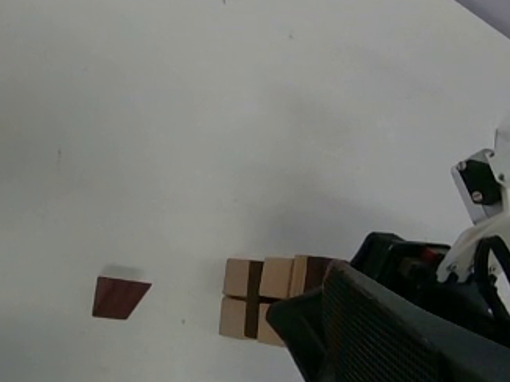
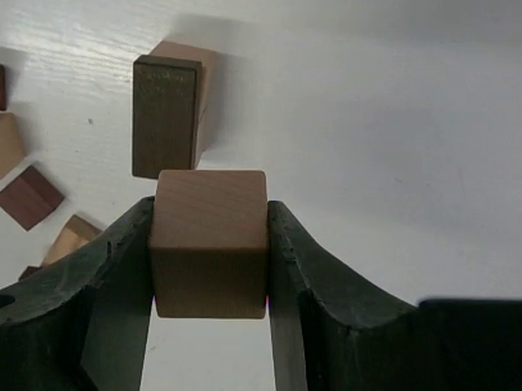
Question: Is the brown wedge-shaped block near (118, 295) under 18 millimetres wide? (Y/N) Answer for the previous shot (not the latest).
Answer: N.

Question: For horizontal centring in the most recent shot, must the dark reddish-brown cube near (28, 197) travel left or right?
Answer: Right.

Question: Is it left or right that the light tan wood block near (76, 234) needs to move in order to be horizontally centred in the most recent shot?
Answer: Right.

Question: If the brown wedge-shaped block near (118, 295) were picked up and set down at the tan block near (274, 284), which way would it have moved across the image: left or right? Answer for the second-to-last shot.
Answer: Right.

